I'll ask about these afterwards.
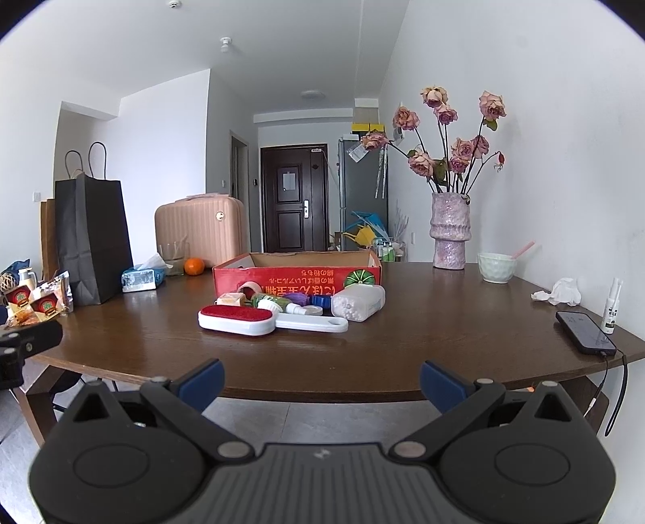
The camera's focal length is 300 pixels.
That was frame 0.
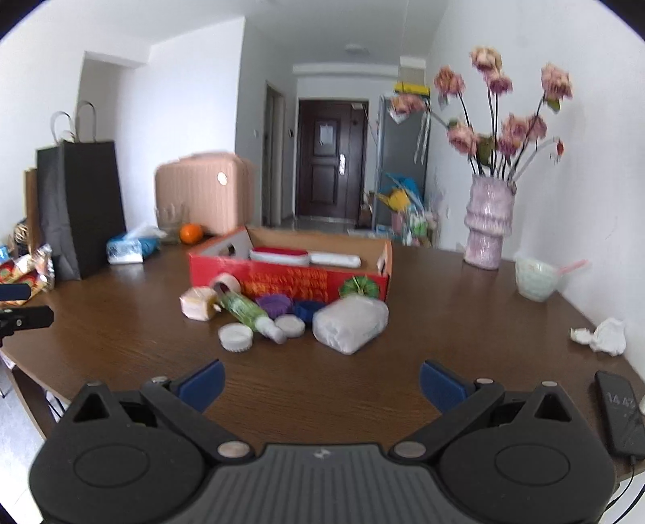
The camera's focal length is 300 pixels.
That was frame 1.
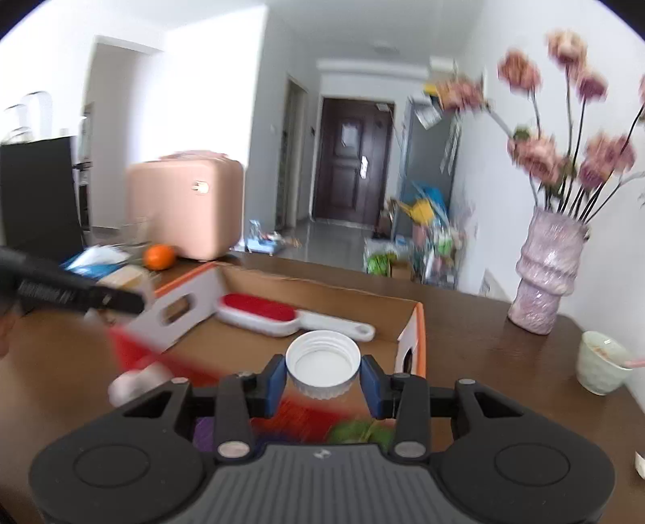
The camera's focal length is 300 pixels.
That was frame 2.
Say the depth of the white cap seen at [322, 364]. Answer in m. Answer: I'd say 0.14 m.
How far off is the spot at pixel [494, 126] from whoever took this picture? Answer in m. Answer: Roughly 1.42 m.
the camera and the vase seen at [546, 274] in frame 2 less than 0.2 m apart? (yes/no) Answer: no
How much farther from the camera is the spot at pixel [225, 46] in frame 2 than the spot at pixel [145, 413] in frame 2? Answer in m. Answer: 2.11 m more distance.
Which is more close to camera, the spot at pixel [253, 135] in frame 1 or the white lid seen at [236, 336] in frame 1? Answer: The closer one is the white lid seen at [236, 336] in frame 1.
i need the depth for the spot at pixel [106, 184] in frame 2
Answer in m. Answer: I'd estimate 3.11 m.
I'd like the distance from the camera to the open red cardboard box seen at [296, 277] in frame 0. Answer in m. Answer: Around 0.56 m.
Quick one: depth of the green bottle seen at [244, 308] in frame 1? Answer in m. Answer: The depth is 0.40 m.
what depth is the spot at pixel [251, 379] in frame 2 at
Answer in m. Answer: I'd estimate 0.10 m.
